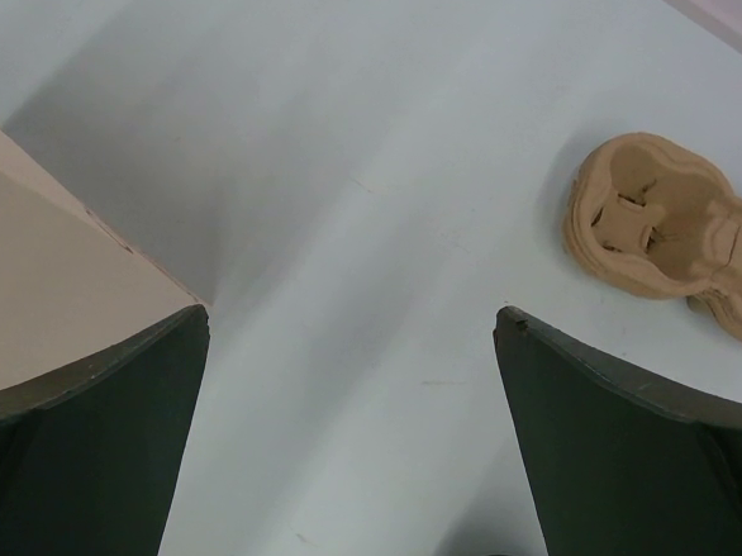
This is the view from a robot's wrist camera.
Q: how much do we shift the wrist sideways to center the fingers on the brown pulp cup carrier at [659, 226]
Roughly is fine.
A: The side offset from the fingertips to the brown pulp cup carrier at [659, 226] works out to 231 millimetres right.
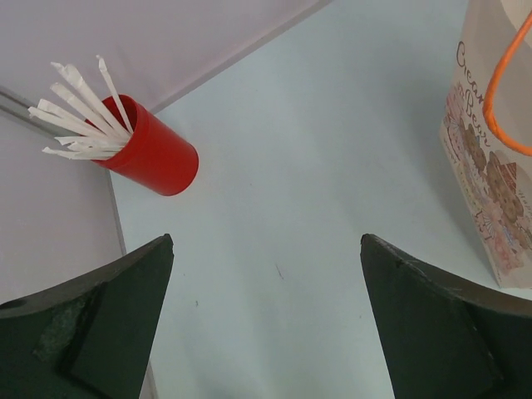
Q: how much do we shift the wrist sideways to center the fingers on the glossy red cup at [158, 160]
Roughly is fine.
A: The side offset from the fingertips to the glossy red cup at [158, 160] works out to 161 millimetres left.
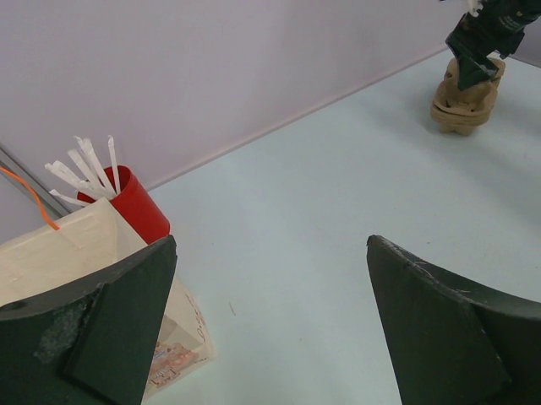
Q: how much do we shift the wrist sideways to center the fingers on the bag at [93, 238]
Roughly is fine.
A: The side offset from the fingertips to the bag at [93, 238] works out to 210 millimetres left.
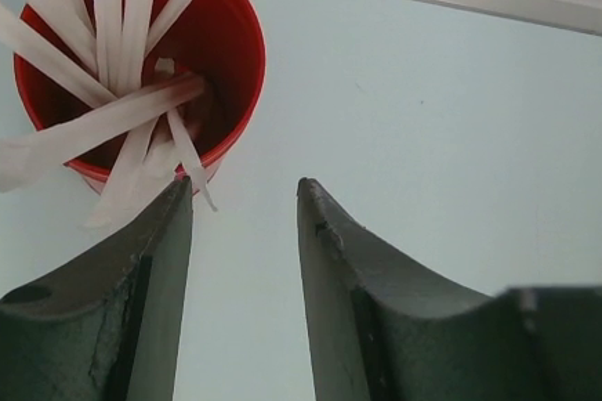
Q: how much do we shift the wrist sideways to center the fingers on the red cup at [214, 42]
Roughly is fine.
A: The side offset from the fingertips to the red cup at [214, 42] works out to 17 millimetres left.
